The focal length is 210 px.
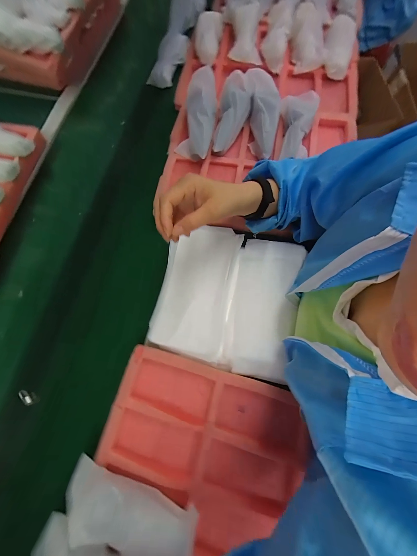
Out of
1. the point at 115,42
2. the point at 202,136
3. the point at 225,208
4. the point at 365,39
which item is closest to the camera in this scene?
the point at 225,208

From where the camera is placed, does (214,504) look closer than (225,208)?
No

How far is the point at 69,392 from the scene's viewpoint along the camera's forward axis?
1.932 ft

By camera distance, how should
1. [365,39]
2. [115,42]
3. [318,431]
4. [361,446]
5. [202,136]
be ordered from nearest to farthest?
[361,446] < [318,431] < [202,136] < [115,42] < [365,39]

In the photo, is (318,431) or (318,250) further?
(318,250)

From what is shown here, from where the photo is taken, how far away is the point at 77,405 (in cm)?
59.2

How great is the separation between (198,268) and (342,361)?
27.6 centimetres

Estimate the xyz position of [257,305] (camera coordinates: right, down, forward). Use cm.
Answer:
(9.4, 5.4, 40.8)

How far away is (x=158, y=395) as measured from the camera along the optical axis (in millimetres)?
369

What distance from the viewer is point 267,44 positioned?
1.790 feet

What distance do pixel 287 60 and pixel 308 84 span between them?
0.273 ft

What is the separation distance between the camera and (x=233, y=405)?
0.372 meters

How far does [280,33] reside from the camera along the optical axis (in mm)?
543

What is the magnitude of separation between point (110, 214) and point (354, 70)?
2.798 feet

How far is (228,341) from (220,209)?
23.8cm

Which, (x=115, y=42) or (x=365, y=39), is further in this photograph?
(x=365, y=39)

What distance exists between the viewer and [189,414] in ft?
1.178

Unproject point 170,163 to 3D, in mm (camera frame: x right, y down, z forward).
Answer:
(-90, -273, 504)

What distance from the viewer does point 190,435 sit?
34.8cm

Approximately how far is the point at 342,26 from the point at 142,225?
837mm

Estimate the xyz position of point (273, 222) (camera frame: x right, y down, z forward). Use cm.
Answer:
(11.4, -9.8, 36.9)

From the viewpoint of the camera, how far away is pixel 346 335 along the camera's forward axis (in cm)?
25.1

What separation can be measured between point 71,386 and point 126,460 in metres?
0.359
